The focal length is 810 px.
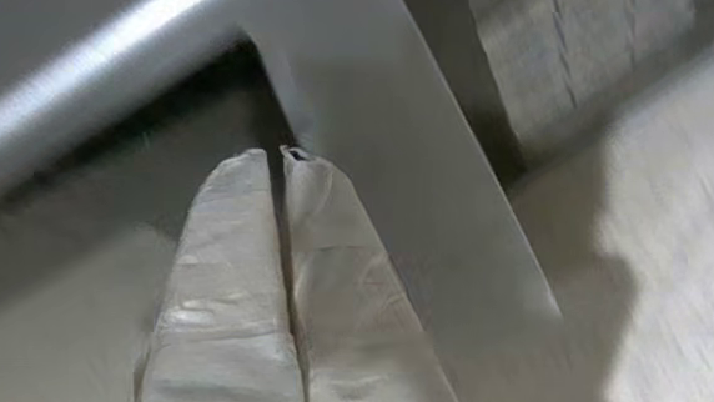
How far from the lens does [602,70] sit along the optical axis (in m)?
0.300

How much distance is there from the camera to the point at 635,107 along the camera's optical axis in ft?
1.157

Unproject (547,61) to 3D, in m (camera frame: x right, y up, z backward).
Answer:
(0.058, 0.044, -0.271)

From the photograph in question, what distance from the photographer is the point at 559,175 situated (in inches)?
14.27

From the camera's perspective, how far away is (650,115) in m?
0.360

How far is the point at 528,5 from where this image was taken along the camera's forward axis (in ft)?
0.774

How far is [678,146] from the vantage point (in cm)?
35.3

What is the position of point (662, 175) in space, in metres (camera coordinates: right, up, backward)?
(0.119, 0.010, -0.351)

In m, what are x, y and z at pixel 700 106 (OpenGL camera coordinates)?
(0.135, 0.038, -0.356)

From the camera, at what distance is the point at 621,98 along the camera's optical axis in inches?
13.05

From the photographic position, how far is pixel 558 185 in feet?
1.185

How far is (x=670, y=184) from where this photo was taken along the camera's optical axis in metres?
0.349
